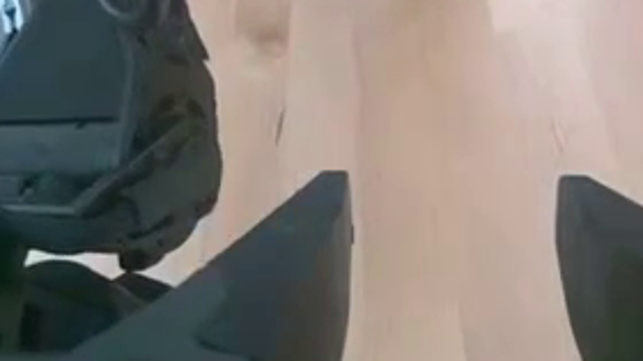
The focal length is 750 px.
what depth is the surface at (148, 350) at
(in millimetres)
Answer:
64 mm
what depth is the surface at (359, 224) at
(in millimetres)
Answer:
400 mm
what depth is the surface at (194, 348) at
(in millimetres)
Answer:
65 mm
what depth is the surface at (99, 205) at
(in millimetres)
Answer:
215 mm
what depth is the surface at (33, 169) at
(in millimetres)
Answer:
224 mm
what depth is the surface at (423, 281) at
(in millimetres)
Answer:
366 mm
